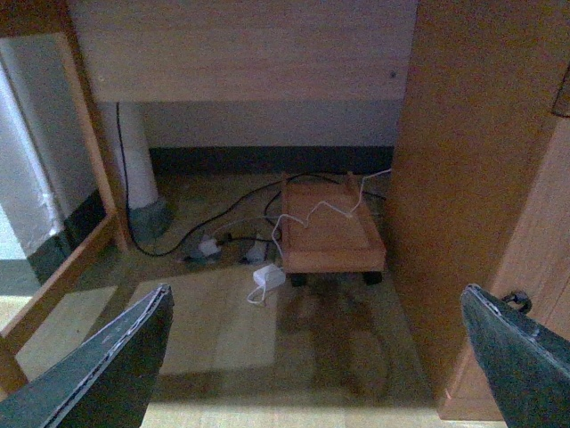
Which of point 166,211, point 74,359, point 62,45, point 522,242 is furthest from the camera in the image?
point 166,211

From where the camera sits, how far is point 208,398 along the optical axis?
64.9 cm

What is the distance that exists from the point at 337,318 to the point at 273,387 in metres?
0.222

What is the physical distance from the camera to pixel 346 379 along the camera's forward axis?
682 mm

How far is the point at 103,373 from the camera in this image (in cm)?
6.8

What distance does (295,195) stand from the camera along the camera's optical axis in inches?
45.52

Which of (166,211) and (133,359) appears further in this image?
(166,211)

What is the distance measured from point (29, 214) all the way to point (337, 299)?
0.750 m

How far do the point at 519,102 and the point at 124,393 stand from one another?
0.463m

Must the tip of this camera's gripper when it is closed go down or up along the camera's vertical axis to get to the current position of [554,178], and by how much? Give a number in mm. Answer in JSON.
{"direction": "up", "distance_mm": 64}

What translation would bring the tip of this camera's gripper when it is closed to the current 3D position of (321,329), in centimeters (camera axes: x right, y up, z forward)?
(7.1, -22.4, 68.6)

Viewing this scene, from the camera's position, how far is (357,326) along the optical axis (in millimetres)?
792

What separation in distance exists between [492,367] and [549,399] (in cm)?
1.6

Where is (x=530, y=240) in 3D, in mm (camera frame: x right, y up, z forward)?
(286, -26, 411)

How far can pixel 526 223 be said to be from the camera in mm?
399

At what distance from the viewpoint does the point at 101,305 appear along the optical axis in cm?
84.6

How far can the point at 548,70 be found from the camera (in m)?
0.348

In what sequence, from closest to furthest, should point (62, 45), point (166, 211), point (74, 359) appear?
point (74, 359) < point (62, 45) < point (166, 211)

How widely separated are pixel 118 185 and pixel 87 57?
12.83 inches

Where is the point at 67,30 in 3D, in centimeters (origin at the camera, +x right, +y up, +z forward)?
(-45.7, 39.3, 73.7)

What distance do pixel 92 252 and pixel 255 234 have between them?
1.466 feet

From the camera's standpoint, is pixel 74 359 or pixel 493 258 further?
pixel 493 258

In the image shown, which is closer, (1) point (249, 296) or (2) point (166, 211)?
(1) point (249, 296)

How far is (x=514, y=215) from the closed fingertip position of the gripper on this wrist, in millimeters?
399

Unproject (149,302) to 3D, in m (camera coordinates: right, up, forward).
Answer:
(-0.034, -0.021, 0.087)

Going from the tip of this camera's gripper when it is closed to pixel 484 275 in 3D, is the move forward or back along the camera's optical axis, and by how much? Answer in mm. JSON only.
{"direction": "forward", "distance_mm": 366}

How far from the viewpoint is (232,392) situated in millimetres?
659
